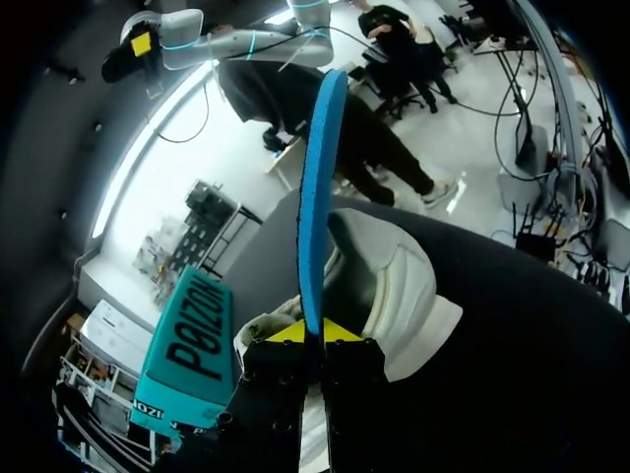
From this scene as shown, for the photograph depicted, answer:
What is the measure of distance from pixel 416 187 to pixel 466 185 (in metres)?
0.34

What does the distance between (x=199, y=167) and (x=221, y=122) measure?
2.311 ft

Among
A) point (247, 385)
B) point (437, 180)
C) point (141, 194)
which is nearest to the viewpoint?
point (247, 385)

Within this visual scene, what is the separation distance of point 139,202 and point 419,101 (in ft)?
14.00

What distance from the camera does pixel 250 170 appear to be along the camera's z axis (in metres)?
2.69

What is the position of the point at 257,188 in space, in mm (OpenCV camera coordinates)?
(-819, -745, 2783)

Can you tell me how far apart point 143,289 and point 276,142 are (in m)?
3.25

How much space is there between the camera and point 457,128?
1.36m

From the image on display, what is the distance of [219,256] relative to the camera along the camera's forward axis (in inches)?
113.71

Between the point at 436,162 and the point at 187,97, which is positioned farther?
the point at 187,97

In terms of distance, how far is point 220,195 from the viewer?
2.39 m

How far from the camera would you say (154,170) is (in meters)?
2.22

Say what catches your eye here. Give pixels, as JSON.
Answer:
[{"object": "insole", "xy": [318, 188]}, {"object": "shoe", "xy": [400, 286]}]

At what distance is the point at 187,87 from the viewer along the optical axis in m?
1.80

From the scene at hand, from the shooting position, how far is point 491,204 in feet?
2.67

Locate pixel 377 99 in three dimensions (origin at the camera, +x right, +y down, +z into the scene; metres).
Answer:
(0.948, -2.184, 2.540)

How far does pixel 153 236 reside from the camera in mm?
2485

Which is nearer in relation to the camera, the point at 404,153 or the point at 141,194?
the point at 404,153
